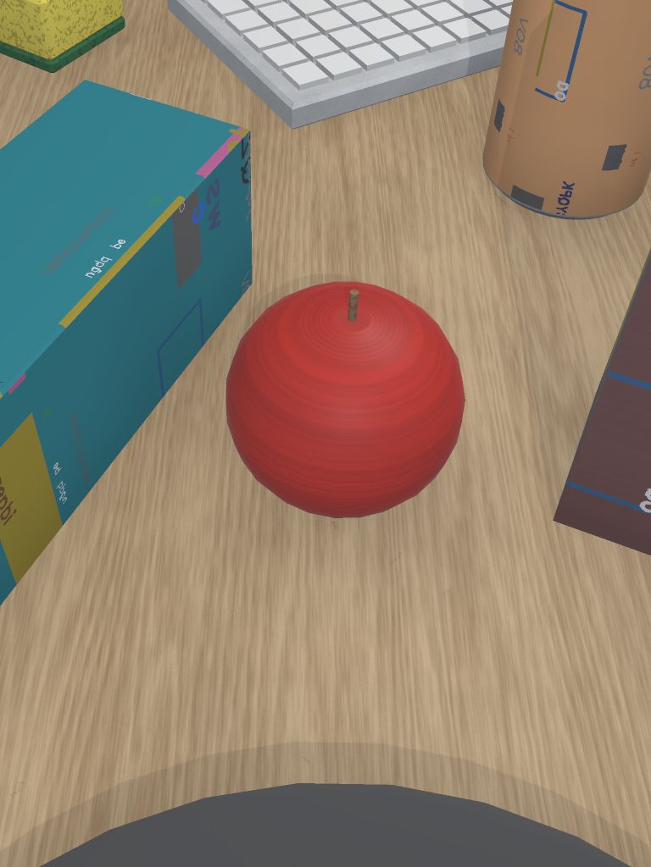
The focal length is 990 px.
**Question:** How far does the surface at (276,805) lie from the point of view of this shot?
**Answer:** The camera is 24.4 centimeters from the surface at (276,805).

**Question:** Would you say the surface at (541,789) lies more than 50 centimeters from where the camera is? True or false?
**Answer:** false

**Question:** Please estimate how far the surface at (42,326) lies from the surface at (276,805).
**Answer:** Close to 14.1 centimeters.

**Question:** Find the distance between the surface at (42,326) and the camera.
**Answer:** Roughly 27.2 centimeters from the viewpoint.

